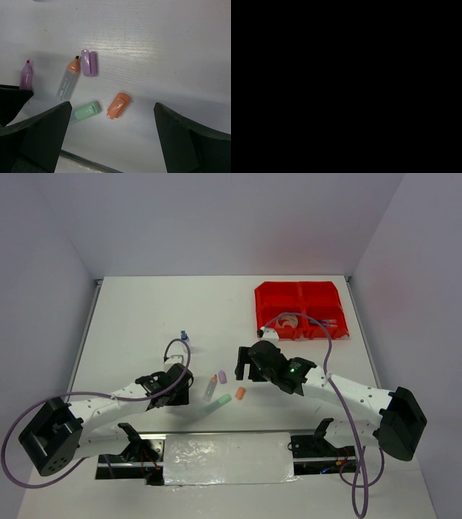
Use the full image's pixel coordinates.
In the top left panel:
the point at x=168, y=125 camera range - 10.7 centimetres
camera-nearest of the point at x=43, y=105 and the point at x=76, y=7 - the point at x=76, y=7
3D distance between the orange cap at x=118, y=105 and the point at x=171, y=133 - 14.6 centimetres
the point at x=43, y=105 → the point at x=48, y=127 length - 23.7 centimetres
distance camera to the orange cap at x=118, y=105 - 24.4 centimetres
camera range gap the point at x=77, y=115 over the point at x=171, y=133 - 17.1 centimetres
